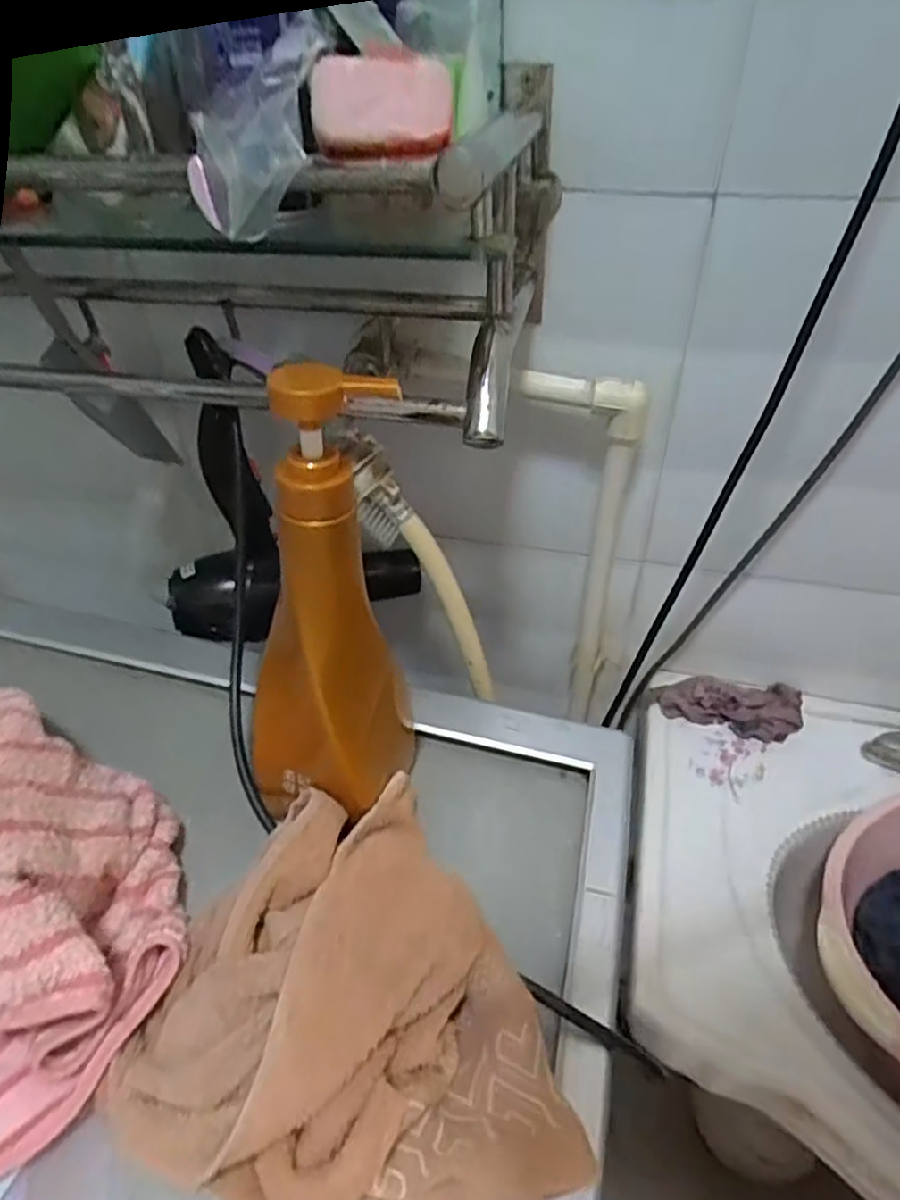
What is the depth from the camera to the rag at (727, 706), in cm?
71.0
